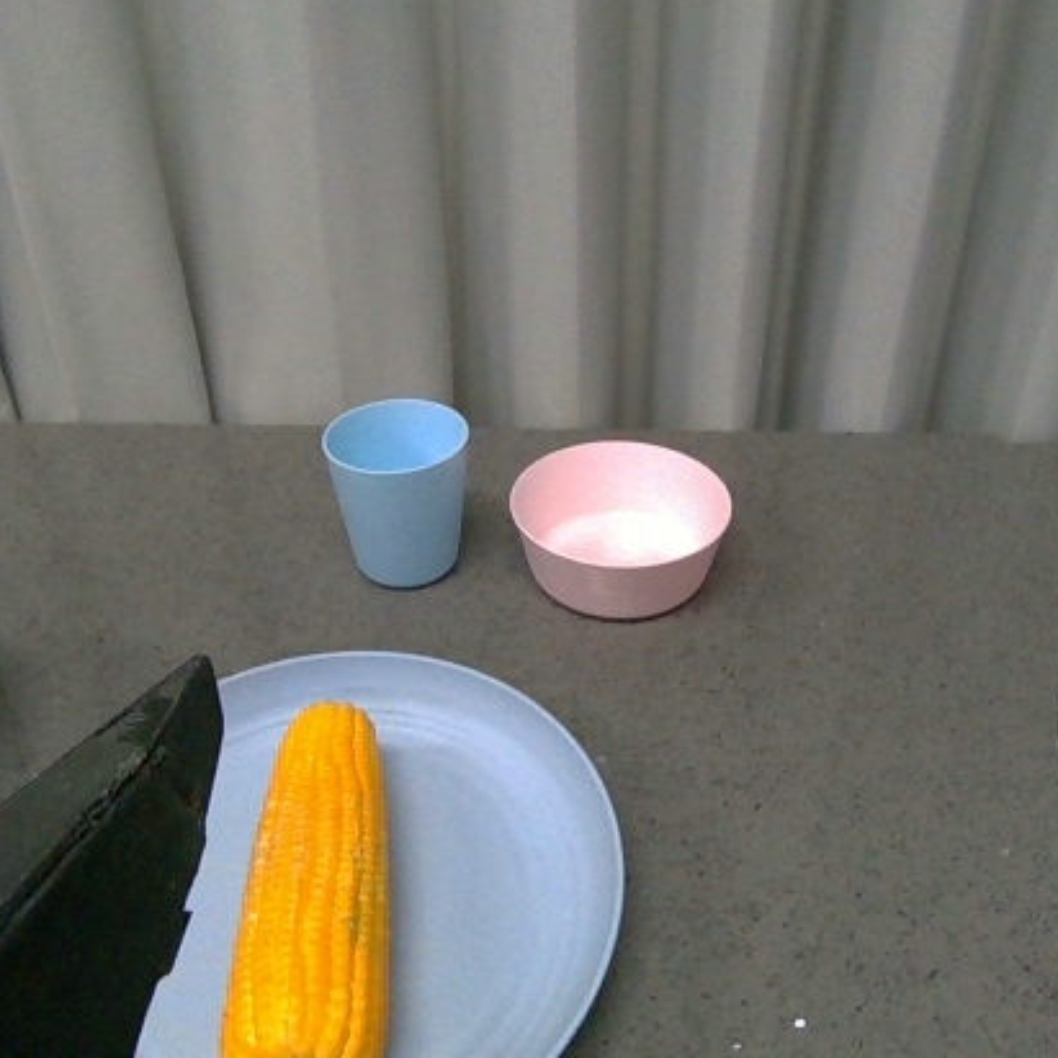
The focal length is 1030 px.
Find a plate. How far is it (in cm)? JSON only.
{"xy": [510, 879], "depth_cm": 39.5}
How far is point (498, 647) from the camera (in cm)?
52.3
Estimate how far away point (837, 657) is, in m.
0.510
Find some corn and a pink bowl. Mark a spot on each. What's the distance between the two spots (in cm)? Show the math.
Corn: at (315, 928), depth: about 33.0 cm
Pink bowl: at (624, 518), depth: about 61.3 cm
Offset in the image plane: about 16.8 cm
Depth offset = 61.3 - 33.0 = 28.3 cm
Straight-line distance = sqrt(offset in the image plane^2 + depth offset^2) = sqrt(16.8^2 + 28.3^2) = 32.9 cm
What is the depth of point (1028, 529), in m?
0.609
